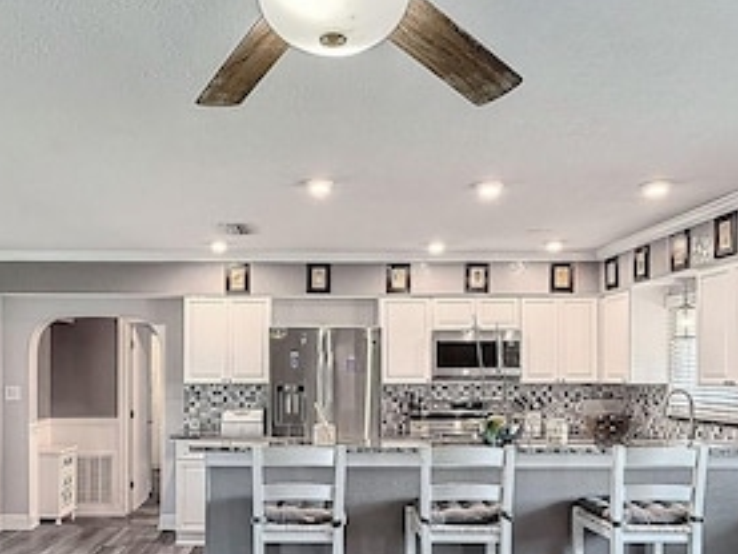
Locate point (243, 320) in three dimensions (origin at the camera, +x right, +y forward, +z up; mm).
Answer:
(-1076, 6949, -397)

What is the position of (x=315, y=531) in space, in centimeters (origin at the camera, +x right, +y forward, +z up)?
(-24, 360, -116)

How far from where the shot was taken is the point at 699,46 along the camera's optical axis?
2748 mm

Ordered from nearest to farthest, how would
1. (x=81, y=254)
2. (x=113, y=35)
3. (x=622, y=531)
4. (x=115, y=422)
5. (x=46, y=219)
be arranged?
1. (x=113, y=35)
2. (x=622, y=531)
3. (x=46, y=219)
4. (x=81, y=254)
5. (x=115, y=422)

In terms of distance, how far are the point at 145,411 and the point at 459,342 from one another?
12.5ft

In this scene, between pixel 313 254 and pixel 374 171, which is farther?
pixel 313 254

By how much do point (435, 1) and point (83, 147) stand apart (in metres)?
2.03

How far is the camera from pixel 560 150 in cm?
395

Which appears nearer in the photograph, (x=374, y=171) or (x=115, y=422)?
(x=374, y=171)

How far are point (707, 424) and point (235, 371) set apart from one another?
3.65 meters

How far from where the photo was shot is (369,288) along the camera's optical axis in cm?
699

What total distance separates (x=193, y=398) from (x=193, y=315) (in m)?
0.74

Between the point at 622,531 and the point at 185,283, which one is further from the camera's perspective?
the point at 185,283

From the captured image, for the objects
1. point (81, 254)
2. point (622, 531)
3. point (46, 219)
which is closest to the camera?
point (622, 531)

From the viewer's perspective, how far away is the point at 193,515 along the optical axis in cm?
672

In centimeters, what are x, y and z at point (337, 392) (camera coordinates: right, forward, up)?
(-28, 688, -100)

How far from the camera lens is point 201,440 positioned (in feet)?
21.7

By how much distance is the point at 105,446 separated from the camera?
8.03 metres

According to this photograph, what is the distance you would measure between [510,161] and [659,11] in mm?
1643

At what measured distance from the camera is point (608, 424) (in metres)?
6.94

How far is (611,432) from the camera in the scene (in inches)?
272

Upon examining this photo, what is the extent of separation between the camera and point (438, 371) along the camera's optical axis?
6.91 metres

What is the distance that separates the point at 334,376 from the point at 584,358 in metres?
2.10
